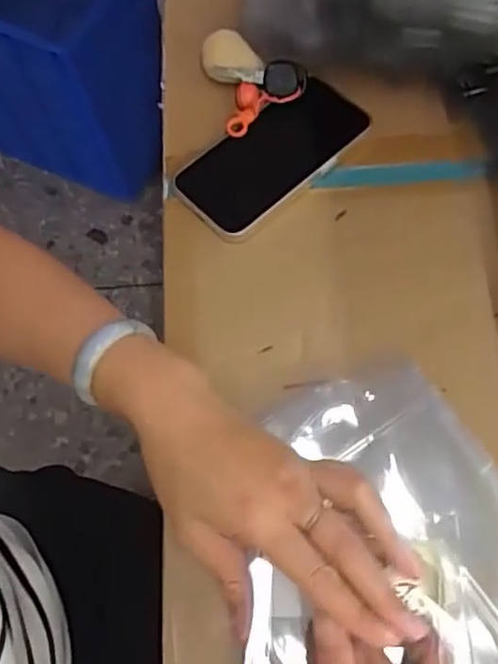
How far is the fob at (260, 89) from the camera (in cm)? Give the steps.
Edge pixels: (213, 32), (265, 106)
True size parallel to the image plane: about 6.8 cm
Apparent size = sqrt((265 - 213)^2 + (106 - 32)^2) = 90 px
Focal length: about 640 px
Depth = focal length * true size / apparent size = 640 * 6.8 / 90 = 48.4 cm
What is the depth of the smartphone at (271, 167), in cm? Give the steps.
Edge pixels: (196, 213), (345, 97)
True size parallel to the image plane: about 14.0 cm
Apparent size = sqrt((345 - 196)^2 + (213 - 97)^2) = 189 px
Depth = focal length * true size / apparent size = 640 * 14.0 / 189 = 47.4 cm
